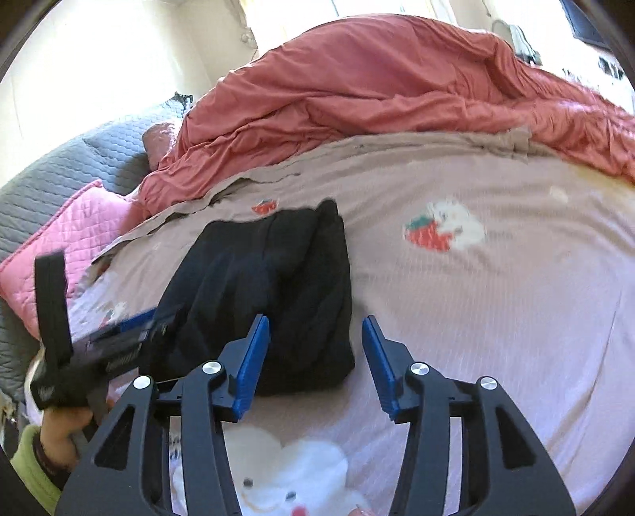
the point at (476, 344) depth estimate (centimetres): 14.0
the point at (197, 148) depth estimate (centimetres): 59.1
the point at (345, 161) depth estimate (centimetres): 44.4
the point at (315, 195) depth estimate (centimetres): 39.8
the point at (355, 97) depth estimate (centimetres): 47.4
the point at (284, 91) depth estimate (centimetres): 48.4
